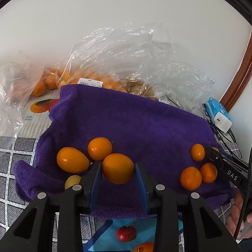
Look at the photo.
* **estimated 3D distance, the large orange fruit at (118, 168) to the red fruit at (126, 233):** 80mm
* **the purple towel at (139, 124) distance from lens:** 227mm
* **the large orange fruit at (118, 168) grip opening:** 32mm
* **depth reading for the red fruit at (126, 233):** 98mm
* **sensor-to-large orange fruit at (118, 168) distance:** 107mm
